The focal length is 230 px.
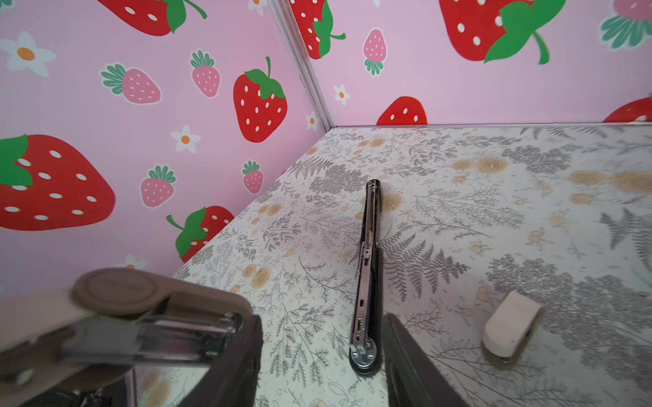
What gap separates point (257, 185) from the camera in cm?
70.9

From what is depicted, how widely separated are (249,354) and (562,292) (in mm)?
305

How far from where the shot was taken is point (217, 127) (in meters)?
0.604

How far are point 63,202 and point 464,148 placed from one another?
0.787 m

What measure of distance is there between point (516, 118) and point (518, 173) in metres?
0.169

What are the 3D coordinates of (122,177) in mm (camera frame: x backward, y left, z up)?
(-498, 436, 41)

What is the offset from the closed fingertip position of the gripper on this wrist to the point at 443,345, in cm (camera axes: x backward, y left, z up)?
(-14.1, -12.6, -9.2)

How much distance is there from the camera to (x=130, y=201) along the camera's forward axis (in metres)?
0.515

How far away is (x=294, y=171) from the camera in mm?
662

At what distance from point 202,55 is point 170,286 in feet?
2.055

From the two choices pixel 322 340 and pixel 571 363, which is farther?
pixel 322 340

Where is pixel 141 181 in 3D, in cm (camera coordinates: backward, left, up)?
(-52.0, 41.2, 3.4)

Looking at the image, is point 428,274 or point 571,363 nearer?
point 571,363

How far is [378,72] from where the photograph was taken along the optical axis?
1.925 ft

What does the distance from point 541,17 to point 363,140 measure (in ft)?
1.219

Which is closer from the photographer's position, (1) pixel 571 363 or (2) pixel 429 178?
(1) pixel 571 363

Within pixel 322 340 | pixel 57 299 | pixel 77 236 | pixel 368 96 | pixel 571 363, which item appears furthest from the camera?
pixel 368 96

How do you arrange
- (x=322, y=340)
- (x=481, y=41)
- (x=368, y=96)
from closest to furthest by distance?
(x=322, y=340), (x=481, y=41), (x=368, y=96)

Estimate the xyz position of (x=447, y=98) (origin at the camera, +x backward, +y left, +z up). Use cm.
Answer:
(-51.1, -28.1, 20.8)

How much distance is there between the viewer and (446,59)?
1.531ft

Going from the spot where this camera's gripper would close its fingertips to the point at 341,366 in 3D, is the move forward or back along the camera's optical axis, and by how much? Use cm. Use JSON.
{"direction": "forward", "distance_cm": 16.7}

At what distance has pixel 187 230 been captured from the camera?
60.3 centimetres

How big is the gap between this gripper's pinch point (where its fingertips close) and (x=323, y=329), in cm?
23.3

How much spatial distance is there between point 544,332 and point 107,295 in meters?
0.321

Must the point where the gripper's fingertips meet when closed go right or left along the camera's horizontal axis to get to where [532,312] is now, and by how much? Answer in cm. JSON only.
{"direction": "right", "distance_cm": 18.5}

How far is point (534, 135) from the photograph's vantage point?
384 mm

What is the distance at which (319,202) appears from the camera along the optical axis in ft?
1.659
